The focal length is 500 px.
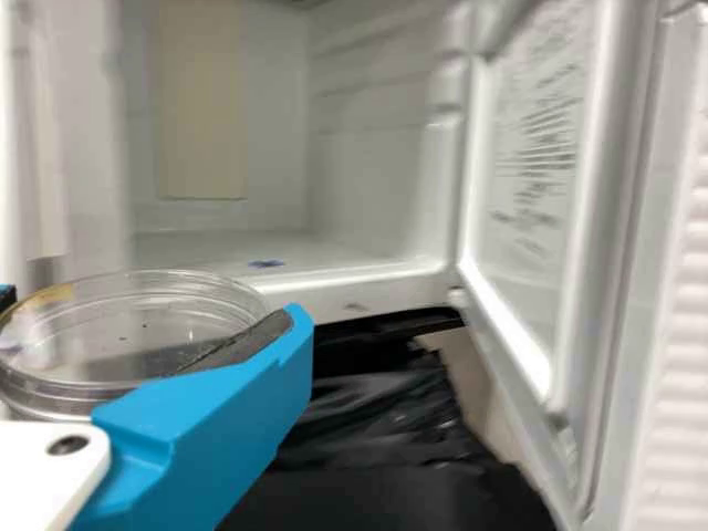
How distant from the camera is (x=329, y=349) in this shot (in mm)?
401
